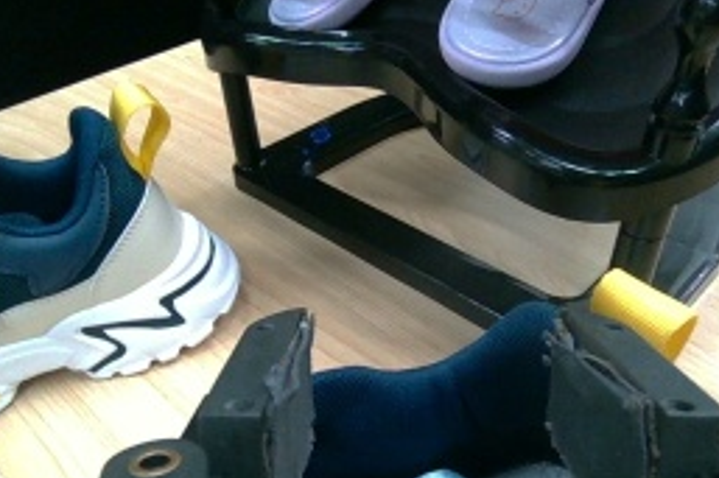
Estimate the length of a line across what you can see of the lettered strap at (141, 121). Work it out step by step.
Actual span ≈ 2.1 cm
Edges: (121, 142), (158, 105)
Span in pixels = √((158 - 121)² + (142 - 105)²) = 52 px
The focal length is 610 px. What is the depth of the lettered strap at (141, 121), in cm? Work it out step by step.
Distance from the camera = focal length · actual span / span in pixels = 610 · 2.1 / 52 = 24.6 cm
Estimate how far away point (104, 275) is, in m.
0.25
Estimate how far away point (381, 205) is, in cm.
36.5
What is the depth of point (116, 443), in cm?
25.1
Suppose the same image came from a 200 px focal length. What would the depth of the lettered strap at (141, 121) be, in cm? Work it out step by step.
Distance from the camera = focal length · actual span / span in pixels = 200 · 2.1 / 52 = 8.1 cm
